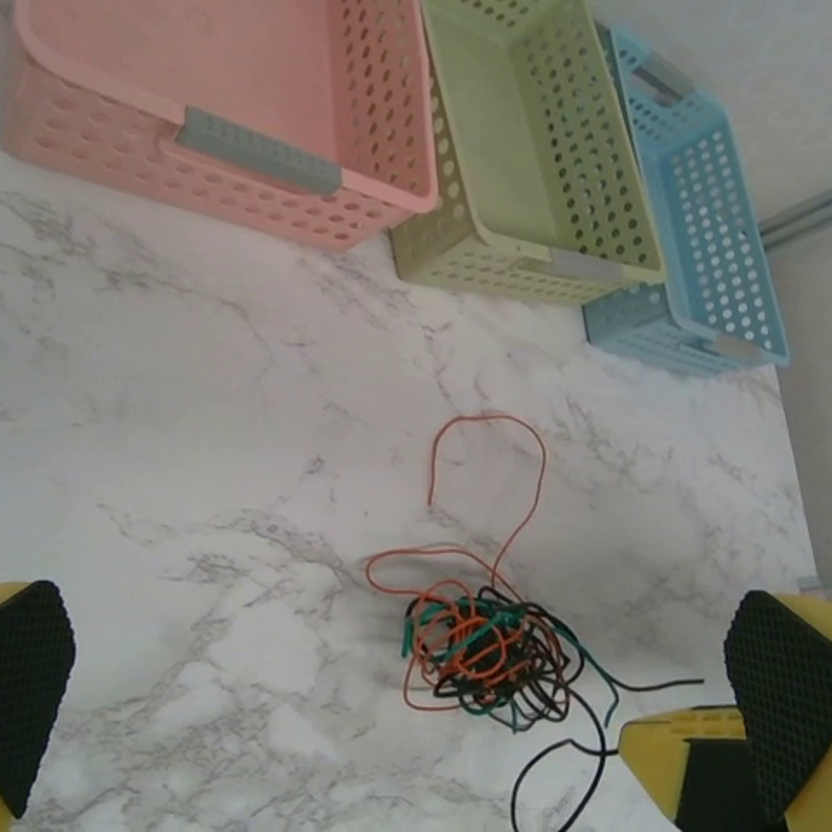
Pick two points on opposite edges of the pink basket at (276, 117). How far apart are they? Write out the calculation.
Physical size ≈ 21.6 cm
Opposite edges: (4, 124), (430, 124)
Size in pixels = 430 − 4 = 426 px
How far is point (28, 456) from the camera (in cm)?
28.6
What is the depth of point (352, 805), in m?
0.332
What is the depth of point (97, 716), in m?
0.275
